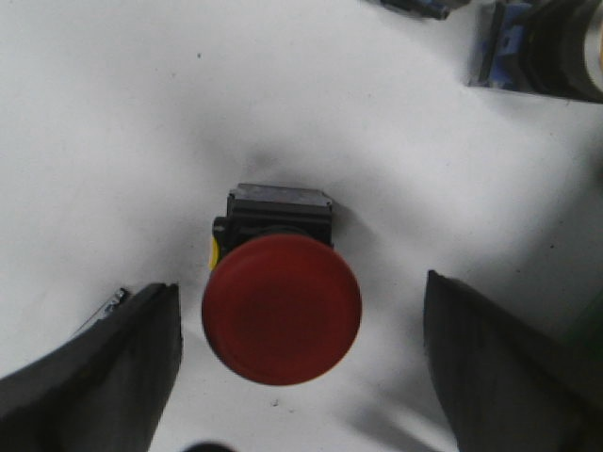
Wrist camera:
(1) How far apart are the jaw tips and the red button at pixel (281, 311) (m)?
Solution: 0.013 m
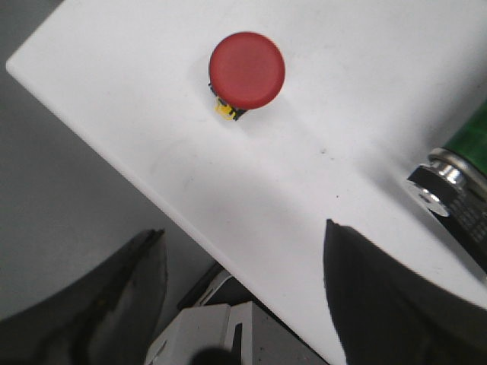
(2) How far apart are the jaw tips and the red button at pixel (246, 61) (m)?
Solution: 0.112 m
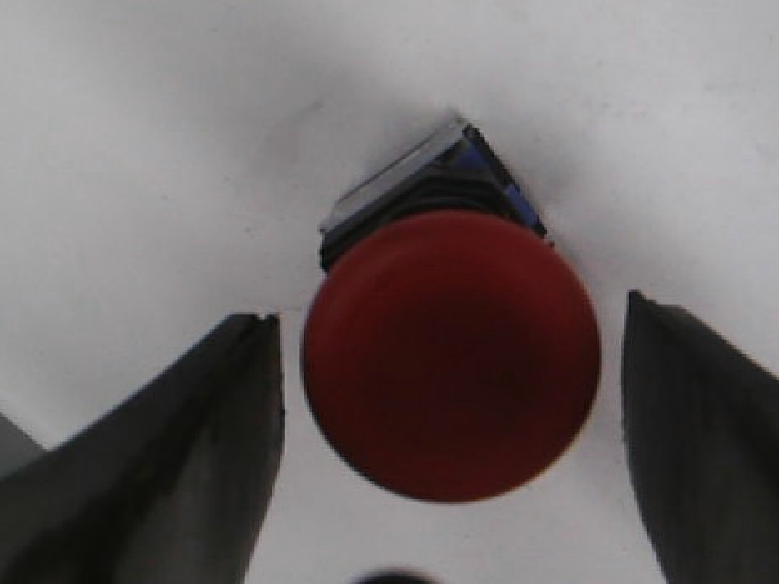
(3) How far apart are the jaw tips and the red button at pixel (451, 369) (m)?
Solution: 0.017 m
